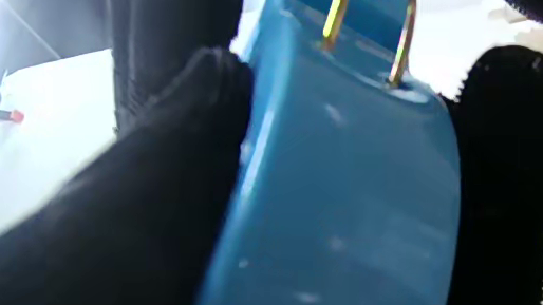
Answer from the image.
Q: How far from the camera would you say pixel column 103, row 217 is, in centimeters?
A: That's 7.0 cm.
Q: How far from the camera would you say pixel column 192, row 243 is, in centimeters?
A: That's 7.1 cm.
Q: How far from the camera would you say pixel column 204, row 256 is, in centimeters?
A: That's 7.2 cm.
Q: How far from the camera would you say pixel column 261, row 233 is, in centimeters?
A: That's 7.1 cm.
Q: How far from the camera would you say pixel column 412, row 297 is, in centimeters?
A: That's 7.3 cm.
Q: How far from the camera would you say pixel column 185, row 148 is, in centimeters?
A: That's 7.5 cm.
